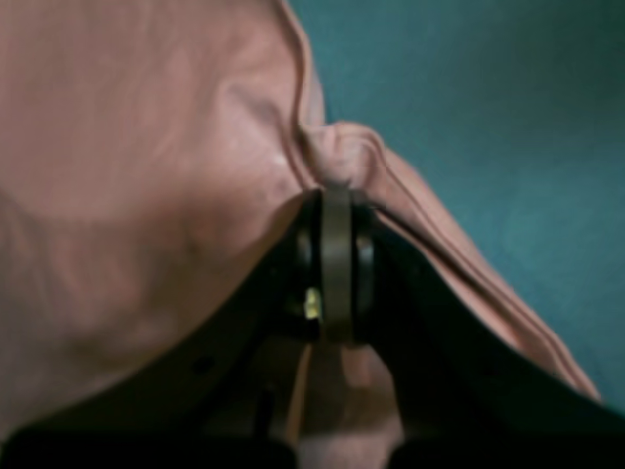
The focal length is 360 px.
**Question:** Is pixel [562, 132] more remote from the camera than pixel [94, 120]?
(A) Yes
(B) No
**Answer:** (B)

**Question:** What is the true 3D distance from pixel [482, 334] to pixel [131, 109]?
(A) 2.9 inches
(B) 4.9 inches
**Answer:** (B)

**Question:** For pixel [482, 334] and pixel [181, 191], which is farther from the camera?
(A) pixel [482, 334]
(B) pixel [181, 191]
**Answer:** (B)

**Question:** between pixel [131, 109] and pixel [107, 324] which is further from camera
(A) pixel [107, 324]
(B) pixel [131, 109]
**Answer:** (A)

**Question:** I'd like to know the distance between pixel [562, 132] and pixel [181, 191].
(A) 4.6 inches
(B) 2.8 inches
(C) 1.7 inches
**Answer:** (A)

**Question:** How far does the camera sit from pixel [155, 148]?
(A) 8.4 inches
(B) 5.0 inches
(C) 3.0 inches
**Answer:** (B)

